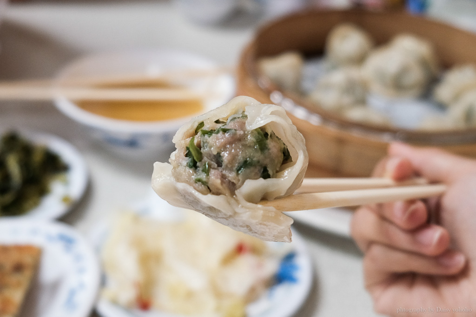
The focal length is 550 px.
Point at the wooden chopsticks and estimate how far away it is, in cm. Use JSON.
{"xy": [355, 194], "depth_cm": 22.1}
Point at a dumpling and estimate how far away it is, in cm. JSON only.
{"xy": [236, 167], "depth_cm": 19.3}
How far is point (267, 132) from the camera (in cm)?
19.6
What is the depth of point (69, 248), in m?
0.315
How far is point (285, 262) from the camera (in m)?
0.314
